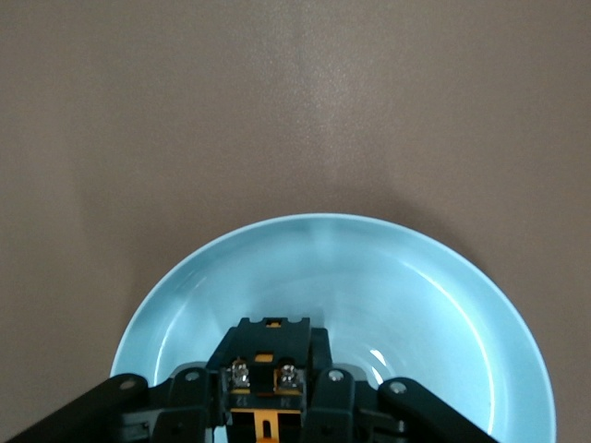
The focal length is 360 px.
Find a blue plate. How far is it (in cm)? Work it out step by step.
Pixel: (404, 306)
Opposite edges: (157, 284), (536, 346)
Span in the image = sqrt((536 - 157)^2 + (346 - 284)^2) = 384 px
Physical span ≈ 15.3 cm
Distance from the camera = focal length * physical span / span in the image = 360 * 15.3 / 384 = 14.3 cm
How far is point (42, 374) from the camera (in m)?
0.174
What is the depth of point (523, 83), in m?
0.147
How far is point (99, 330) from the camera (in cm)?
16.9
